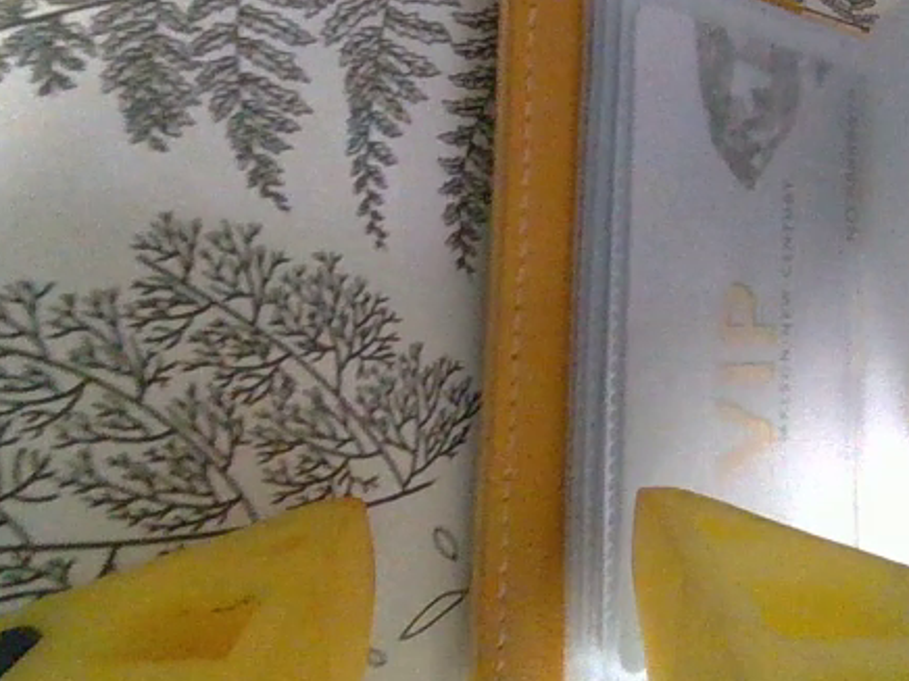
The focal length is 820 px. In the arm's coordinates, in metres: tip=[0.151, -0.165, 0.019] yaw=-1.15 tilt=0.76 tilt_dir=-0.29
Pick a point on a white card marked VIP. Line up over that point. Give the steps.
White card marked VIP: at (749, 257)
Going straight down, the gripper lands at: (479, 524)
Gap right in the image ≈ 0.042 m
Gap up in the image ≈ 0.033 m
Image right, in the arm's axes = (cos(yaw), sin(yaw)) = (cos(-1.15), sin(-1.15)) = (0.408, -0.913)
Image up, in the arm's axes = (-sin(yaw), cos(yaw)) = (0.913, 0.408)
Move = gap right × image right + gap up × image up = 0.042 × (0.408, -0.913) + 0.033 × (0.913, 0.408) = (0.047, -0.025) m
New position = tip + move = (0.151, -0.165) + (0.047, -0.025) = (0.198, -0.190) m
Distance to move = √(0.047² + (-0.025)²) = 0.053 m
Lined up already (within 0.02 m)? 0.053 ≥ 0.02, so no
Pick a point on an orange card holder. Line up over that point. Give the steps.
Orange card holder: at (530, 298)
Going straight down, the gripper lands at: (479, 524)
Gap right in the image ≈ 0.006 m
Gap up in the image ≈ 0.027 m
Image right, in the arm's axes = (cos(yaw), sin(yaw)) = (cos(-1.15), sin(-1.15)) = (0.408, -0.913)
Image up, in the arm's axes = (-sin(yaw), cos(yaw)) = (0.913, 0.408)
Move = gap right × image right + gap up × image up = 0.006 × (0.408, -0.913) + 0.027 × (0.913, 0.408) = (0.027, 0.006) m
New position = tip + move = (0.151, -0.165) + (0.027, 0.006) = (0.178, -0.159) m
Distance to move = √(0.027² + 0.006²) = 0.028 m
Lined up already (within 0.02 m)? 0.028 ≥ 0.02, so no
